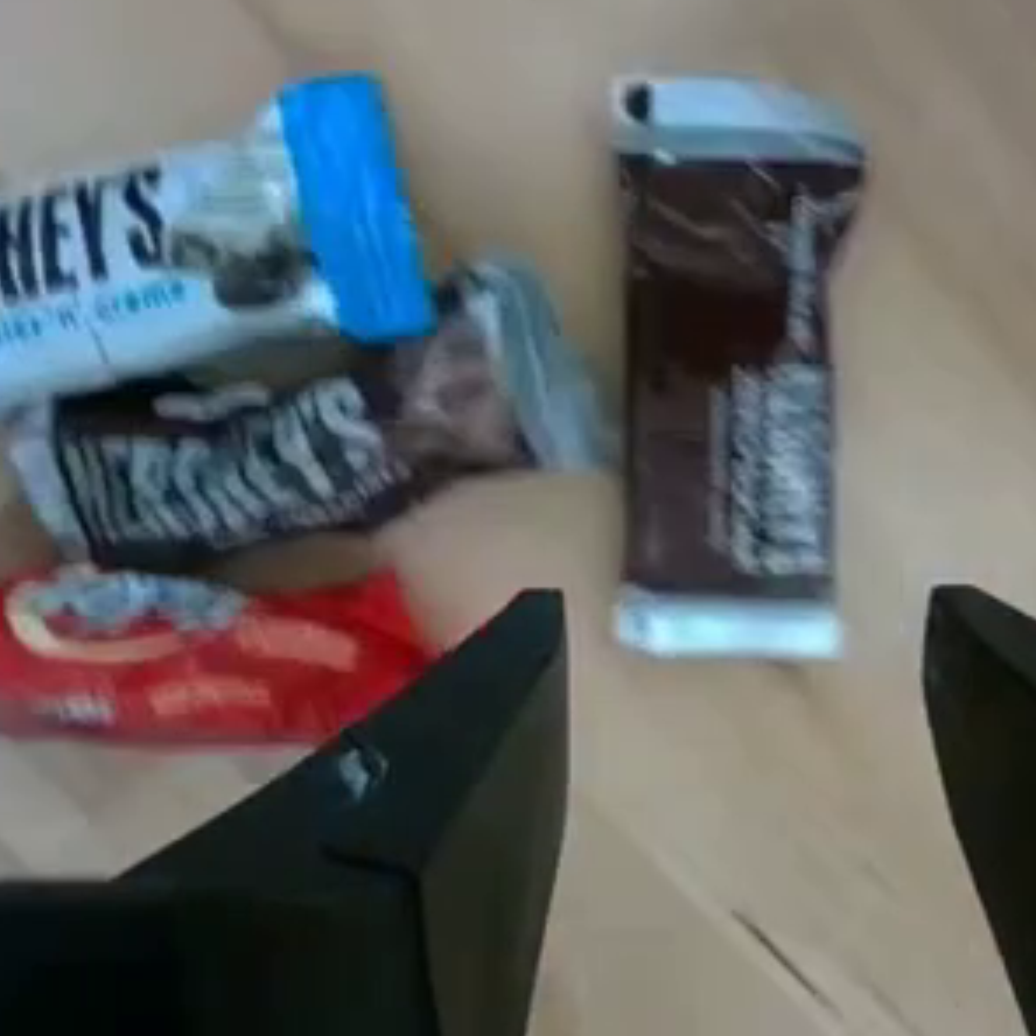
I'm curious how wide the dark brown bar at column 736, row 411 is. I need it in cm. Roughly is fine. Digits only. 3
Give the true size of the dark brown bar at column 736, row 411 along its longest axis. I need it in cm. Roughly is fine. Digits only. 8
What's the camera depth reading for the red bar at column 124, row 645 (cm)? Roughly is fine. Digits only. 15
